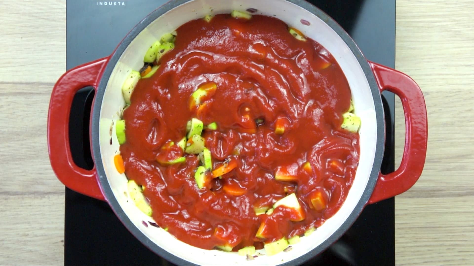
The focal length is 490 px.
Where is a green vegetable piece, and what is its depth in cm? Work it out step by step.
Position in the image: (138, 197)
Opposite edges: (128, 181), (149, 216)
Size in pixels = √((149 - 128)² + (216 - 181)²) = 41 px
True size ≈ 3.7 cm
Distance from the camera = focal length × true size / size in pixels = 490 × 3.7 / 41 = 44.2 cm
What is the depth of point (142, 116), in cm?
42.7
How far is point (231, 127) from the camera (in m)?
0.435
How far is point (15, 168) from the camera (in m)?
0.482
